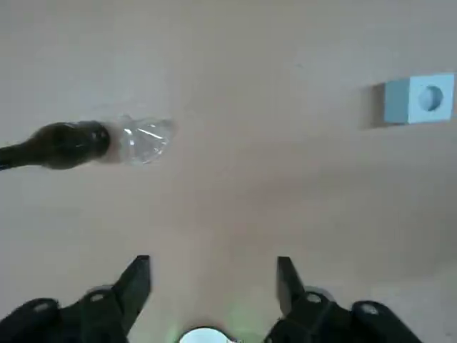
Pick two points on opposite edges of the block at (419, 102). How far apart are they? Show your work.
Physical size ≈ 8.9 cm
Edge pixels: (418, 77), (420, 122)
Size in pixels = sqrt((420 - 418)^2 + (122 - 77)^2) = 45 px
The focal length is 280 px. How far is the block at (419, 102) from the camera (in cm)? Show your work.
Distance = focal length * physical size / size in pixels = 280 * 8.9 / 45 = 55.4 cm
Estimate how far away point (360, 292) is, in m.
0.725
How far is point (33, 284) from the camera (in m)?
0.693
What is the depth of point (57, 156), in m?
0.459
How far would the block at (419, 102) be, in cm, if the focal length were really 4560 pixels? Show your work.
Distance = focal length * physical size / size in pixels = 4560 * 8.9 / 45 = 901.9 cm
